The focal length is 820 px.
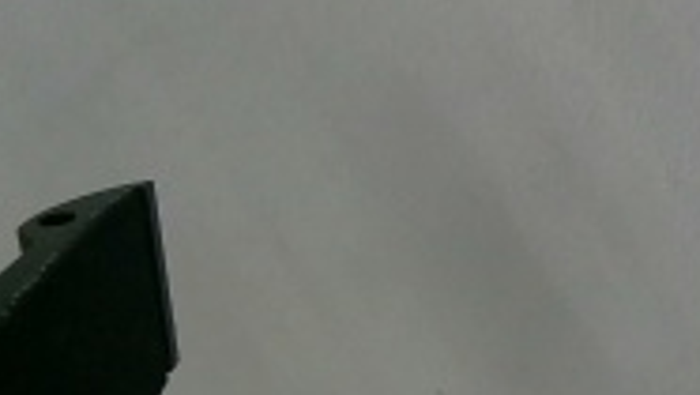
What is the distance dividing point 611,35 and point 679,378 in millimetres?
82

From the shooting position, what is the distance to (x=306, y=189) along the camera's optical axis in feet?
0.631

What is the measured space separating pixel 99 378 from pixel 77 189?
0.118 m

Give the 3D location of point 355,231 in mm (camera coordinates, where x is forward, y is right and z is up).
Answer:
(192, 2, -8)

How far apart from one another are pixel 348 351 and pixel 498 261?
0.041 m

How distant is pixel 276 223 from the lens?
7.64 inches

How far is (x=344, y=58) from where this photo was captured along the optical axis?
0.189 metres

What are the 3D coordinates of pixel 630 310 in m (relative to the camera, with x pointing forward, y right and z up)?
(0.186, 0.066, -0.027)

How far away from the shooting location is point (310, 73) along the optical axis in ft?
0.624

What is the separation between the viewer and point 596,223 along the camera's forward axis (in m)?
0.185

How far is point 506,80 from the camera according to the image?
18.5cm

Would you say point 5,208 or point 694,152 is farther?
point 5,208

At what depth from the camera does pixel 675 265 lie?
184 millimetres

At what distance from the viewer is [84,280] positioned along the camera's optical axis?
0.086 metres

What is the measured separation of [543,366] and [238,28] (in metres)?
0.106

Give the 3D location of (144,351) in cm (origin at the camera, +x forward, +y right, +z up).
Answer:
(9.9, -2.3, -1.8)

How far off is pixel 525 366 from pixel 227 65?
0.322 ft

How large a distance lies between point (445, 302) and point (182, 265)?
0.062 m

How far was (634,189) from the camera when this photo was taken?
0.183 m
